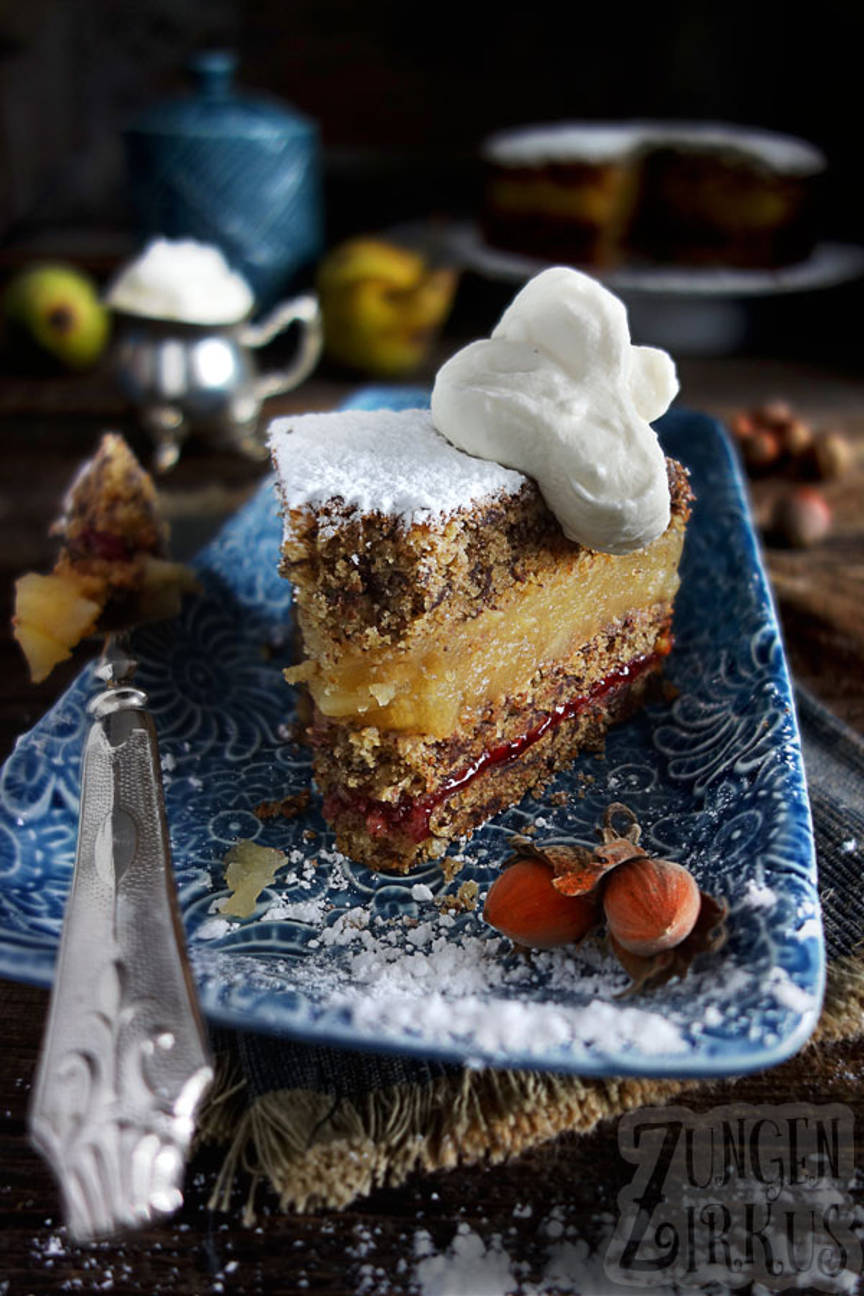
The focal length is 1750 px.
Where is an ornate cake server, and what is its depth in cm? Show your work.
Pixel: (121, 990)
Edges: (117, 1231), (121, 635)
Size in pixels = √((121 - 117)² + (1231 - 635)²) = 596 px
True size ≈ 9.5 cm
Distance from the camera = focal length × true size / size in pixels = 1750 × 9.5 / 596 = 27.9 cm
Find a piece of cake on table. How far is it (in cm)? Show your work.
Pixel: (483, 570)
Edges: (366, 860), (595, 285)
Size in pixels = √((595 - 366)² + (860 - 285)²) = 619 px
True size ≈ 12.0 cm
Distance from the camera = focal length × true size / size in pixels = 1750 × 12.0 / 619 = 33.9 cm
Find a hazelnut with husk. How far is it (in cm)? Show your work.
Pixel: (611, 889)
Edges: (498, 877), (723, 926)
Size in pixels = √((723 - 498)² + (926 - 877)²) = 230 px
True size ≈ 4.1 cm
Distance from the camera = focal length × true size / size in pixels = 1750 × 4.1 / 230 = 31.2 cm
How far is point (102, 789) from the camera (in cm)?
32.3
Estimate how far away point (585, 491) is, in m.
0.33
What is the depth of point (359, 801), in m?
0.34
